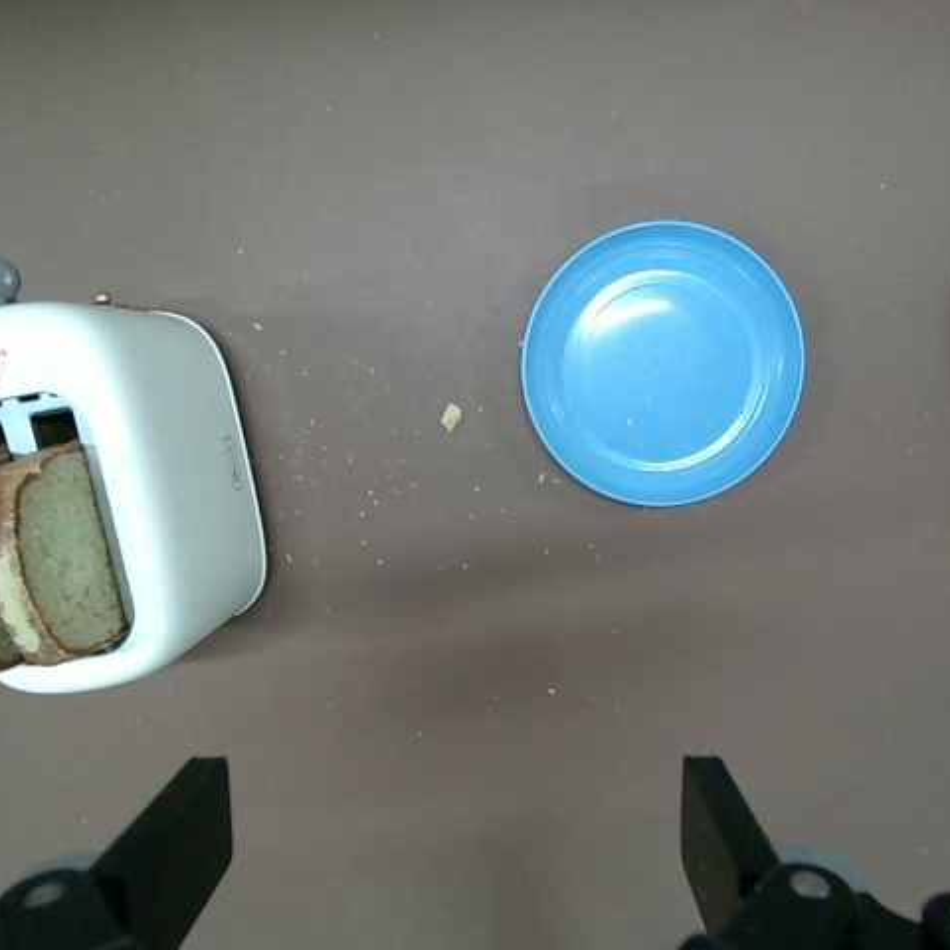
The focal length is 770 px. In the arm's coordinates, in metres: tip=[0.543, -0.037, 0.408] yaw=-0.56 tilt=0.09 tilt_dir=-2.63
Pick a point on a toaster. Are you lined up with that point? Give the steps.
Toaster: pixel (167, 466)
Going straight down, the gripper lands at: (517, 474)
Error right in the image ~ -0.200 m
Error up in the image ~ 0.028 m
Image right, in the arm's axes = (cos(yaw), sin(yaw)) = (cos(-0.56), sin(-0.56)) = (0.847, -0.531)
Image up, in the arm's axes = (-sin(yaw), cos(yaw)) = (0.531, 0.847)
Move = error right * image right + error up * image up = -0.200 * (0.847, -0.531) + 0.028 * (0.531, 0.847) = (-0.155, 0.130) m
Target = tip + move = (0.543, -0.037) + (-0.155, 0.130) = (0.388, 0.093) m
Distance to move = sqrt((-0.155)**2 + 0.130**2) = 0.202 m
Lined up (within 0.02 m)? 0.202 >= 0.02, so no
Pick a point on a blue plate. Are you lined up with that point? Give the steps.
Blue plate: pixel (664, 361)
Going straight down, the gripper lands at: (517, 474)
Error right in the image ~ 0.107 m
Error up in the image ~ 0.082 m
Image right, in the arm's axes = (cos(yaw), sin(yaw)) = (cos(-0.56), sin(-0.56)) = (0.847, -0.531)
Image up, in the arm's axes = (-sin(yaw), cos(yaw)) = (0.531, 0.847)
Move = error right * image right + error up * image up = 0.107 * (0.847, -0.531) + 0.082 * (0.531, 0.847) = (0.134, 0.013) m
Target = tip + move = (0.543, -0.037) + (0.134, 0.013) = (0.677, -0.024) m
Distance to move = sqrt(0.134**2 + 0.013**2) = 0.135 m
Lined up (within 0.02 m)? 0.135 >= 0.02, so no
